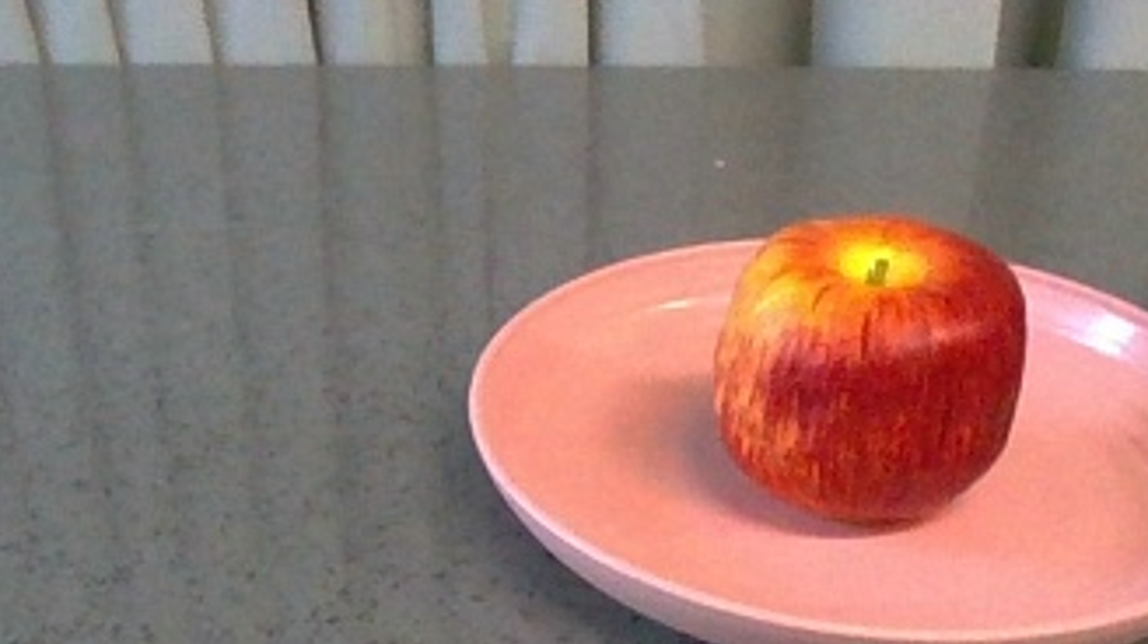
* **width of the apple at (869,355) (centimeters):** 6.6
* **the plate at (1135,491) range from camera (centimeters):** 34.3
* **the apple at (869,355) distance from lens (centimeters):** 29.4
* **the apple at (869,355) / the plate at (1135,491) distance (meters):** 0.095
